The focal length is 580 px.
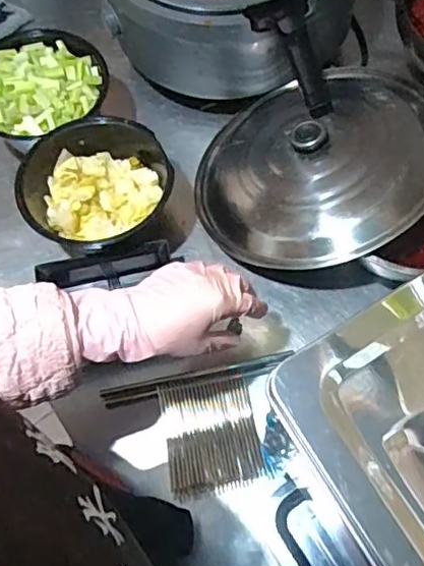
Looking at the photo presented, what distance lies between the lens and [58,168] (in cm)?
70.5

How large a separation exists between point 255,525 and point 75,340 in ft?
0.969

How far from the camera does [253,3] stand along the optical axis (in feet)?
2.100

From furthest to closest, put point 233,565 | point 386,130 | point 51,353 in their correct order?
1. point 386,130
2. point 233,565
3. point 51,353

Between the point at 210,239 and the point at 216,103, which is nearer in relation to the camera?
the point at 210,239

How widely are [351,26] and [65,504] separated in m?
0.740

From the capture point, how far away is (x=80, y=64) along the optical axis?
73.7 cm

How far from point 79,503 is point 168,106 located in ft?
2.083

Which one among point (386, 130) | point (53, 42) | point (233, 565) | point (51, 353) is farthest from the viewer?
point (53, 42)

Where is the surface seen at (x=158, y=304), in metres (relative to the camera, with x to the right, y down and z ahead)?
(-0.042, 0.017, 0.483)

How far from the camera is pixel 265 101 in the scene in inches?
31.05

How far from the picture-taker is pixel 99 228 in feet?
2.277

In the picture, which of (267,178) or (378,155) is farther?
(267,178)

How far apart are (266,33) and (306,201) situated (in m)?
0.203

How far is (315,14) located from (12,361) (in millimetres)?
517

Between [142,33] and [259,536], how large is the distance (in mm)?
586

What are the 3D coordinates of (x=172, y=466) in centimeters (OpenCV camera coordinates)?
(-3.8, 18.7, 60.6)

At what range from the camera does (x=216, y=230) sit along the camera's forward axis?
714 millimetres

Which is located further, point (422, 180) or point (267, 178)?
point (267, 178)

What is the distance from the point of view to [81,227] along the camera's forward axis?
695mm

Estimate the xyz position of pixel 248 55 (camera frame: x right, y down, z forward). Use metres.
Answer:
(0.046, -0.276, 0.689)

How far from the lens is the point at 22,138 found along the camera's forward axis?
691mm

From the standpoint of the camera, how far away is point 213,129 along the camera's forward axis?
79.4cm
